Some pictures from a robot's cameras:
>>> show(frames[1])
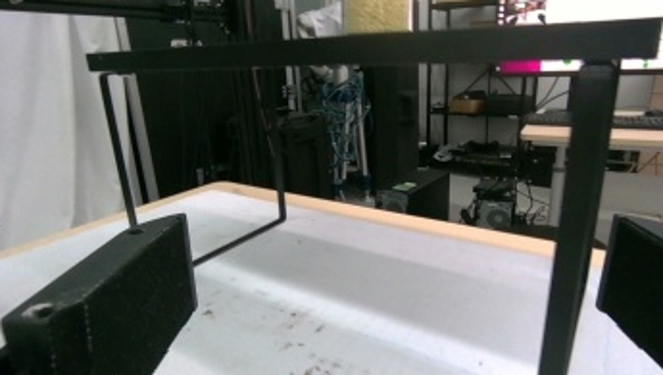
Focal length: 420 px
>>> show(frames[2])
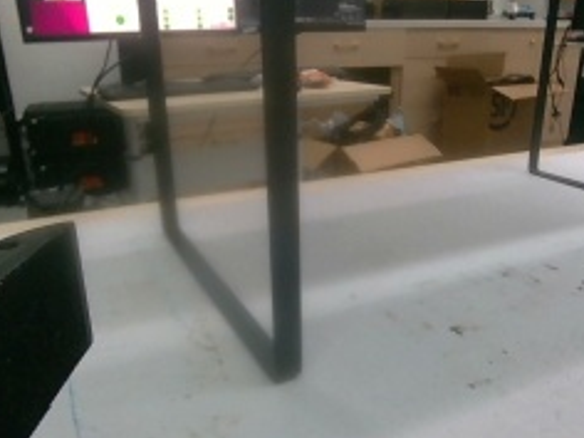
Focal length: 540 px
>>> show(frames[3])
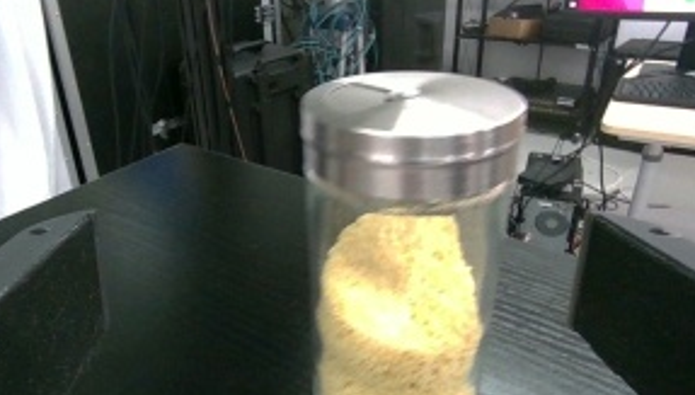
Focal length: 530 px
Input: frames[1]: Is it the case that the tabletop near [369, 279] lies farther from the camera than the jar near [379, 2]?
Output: Yes.
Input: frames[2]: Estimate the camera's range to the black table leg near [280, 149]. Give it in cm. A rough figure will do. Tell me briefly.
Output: 19 cm or so.
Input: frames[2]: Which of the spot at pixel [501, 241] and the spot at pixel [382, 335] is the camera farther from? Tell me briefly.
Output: Looks like the spot at pixel [501, 241].
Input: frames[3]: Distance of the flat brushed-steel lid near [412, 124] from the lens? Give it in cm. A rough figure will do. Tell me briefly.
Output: About 11 cm from the camera.
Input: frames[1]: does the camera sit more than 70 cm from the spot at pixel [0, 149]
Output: Yes.
